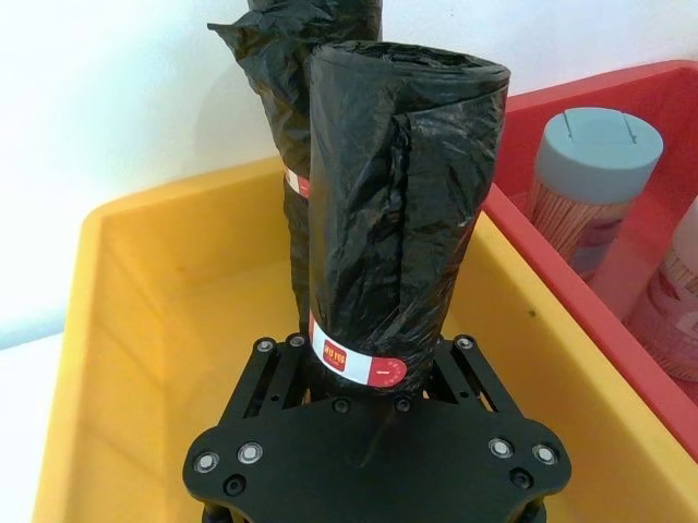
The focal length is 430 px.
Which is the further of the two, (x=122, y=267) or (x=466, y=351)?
(x=122, y=267)

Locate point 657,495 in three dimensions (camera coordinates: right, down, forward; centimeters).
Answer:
(8.6, 6.5, 11.8)

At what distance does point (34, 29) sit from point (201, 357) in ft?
0.536

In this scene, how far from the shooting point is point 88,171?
21.4 cm

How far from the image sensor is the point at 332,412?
4.27 inches

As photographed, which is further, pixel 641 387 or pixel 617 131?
pixel 617 131

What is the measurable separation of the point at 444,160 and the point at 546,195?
147 millimetres

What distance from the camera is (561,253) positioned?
22.4 cm

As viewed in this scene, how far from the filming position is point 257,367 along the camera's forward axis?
133 millimetres

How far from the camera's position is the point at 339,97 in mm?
85

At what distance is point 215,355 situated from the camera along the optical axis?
0.233 meters

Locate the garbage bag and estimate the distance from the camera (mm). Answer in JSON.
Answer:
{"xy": [404, 207], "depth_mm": 91}

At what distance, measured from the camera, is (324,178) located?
95 millimetres

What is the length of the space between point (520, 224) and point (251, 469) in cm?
14.3

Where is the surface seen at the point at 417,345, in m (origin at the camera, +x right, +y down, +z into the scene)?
(0.018, 0.022, 0.114)

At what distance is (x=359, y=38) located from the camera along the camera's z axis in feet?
0.450

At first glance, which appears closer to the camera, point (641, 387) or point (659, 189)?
point (641, 387)

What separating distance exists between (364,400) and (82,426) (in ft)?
0.328
